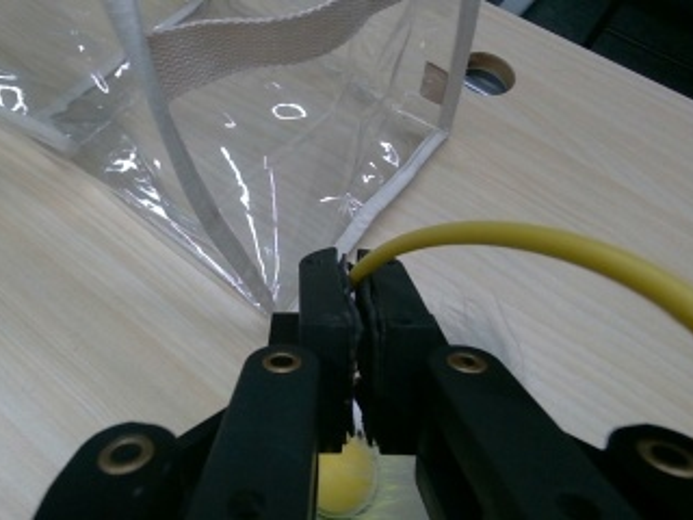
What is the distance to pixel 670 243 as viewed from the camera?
342 mm

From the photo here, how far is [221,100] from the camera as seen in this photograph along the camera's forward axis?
0.352m

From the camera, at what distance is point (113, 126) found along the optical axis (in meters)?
0.326

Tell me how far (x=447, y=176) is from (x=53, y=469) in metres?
0.303

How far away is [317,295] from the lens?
0.297 feet

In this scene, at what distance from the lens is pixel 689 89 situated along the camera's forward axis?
1338mm

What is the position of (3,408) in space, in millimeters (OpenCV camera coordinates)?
(-188, 81, 241)

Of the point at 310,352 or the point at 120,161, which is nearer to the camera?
the point at 310,352

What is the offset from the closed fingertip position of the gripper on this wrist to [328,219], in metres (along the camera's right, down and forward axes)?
(-0.012, -0.033, 0.199)

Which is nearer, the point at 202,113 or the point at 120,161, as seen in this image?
the point at 120,161

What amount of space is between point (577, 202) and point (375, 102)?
16.3 cm

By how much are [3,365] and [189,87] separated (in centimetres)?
20.1

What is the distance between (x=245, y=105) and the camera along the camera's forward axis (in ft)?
1.156

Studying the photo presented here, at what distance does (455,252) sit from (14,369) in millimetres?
277

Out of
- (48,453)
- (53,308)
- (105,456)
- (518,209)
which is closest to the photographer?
(105,456)

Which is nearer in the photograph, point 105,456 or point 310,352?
point 105,456

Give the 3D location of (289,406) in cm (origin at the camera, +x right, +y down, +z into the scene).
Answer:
(-0.8, 2.0, 6.2)

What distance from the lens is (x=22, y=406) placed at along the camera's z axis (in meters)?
0.243

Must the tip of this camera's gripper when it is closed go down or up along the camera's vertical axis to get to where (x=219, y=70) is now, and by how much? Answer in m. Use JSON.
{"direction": "up", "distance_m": 0.078}

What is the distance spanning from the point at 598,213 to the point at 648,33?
1.426 meters

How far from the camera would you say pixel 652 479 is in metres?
0.057

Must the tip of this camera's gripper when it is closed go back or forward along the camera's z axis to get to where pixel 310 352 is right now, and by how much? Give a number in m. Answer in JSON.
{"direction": "back", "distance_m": 0.037}

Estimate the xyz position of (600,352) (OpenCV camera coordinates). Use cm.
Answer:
(15.4, 5.6, 30.0)

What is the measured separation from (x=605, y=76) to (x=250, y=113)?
29.8 centimetres

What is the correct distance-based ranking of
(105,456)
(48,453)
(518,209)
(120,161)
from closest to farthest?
(105,456), (48,453), (120,161), (518,209)

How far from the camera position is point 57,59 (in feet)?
1.159

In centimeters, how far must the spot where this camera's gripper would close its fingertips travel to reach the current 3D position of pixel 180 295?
19.7
